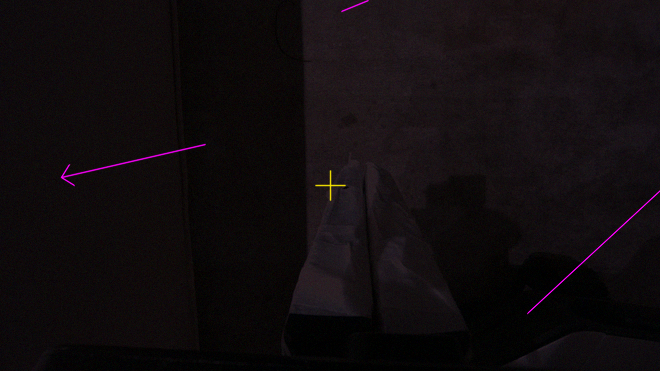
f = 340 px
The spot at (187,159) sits 0.536 meters from the camera.
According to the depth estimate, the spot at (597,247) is 0.540 meters from the camera.
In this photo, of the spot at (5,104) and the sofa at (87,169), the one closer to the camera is the spot at (5,104).
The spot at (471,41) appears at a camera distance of 0.496 meters.
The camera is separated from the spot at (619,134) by 0.510 meters.
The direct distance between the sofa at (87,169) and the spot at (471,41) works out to 0.510 meters.
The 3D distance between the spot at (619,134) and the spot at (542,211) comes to 0.161 meters.
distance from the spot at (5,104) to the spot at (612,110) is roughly 0.688 meters
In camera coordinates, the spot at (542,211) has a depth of 0.534 meters.
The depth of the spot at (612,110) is 0.504 meters.
